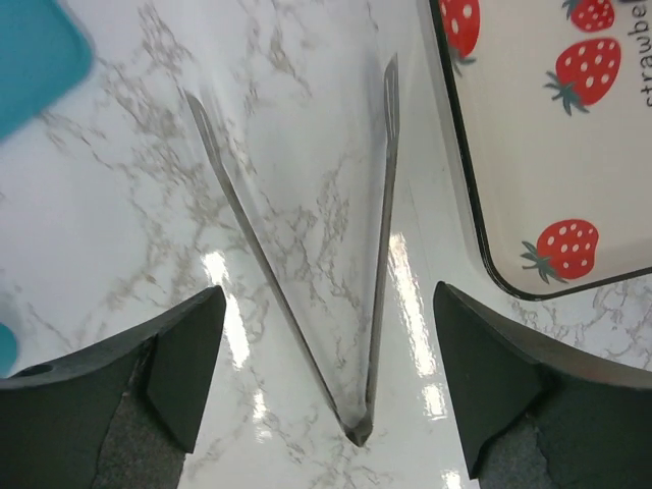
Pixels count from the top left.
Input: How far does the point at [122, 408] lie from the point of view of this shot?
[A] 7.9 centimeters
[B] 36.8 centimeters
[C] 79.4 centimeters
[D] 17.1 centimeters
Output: [A]
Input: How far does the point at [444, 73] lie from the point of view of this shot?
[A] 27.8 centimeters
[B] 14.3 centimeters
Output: [A]
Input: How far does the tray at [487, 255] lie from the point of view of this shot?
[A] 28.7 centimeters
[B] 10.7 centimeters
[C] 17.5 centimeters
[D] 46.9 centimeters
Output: [A]
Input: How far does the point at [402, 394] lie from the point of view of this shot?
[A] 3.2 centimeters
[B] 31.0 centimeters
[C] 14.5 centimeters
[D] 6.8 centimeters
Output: [B]
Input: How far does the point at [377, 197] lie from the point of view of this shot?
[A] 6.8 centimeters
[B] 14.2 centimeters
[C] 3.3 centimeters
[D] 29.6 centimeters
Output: [D]
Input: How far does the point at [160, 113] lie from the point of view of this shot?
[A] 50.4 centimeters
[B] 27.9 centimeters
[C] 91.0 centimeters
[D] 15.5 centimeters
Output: [B]
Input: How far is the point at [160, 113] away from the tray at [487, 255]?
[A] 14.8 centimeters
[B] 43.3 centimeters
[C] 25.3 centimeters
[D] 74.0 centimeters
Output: [C]
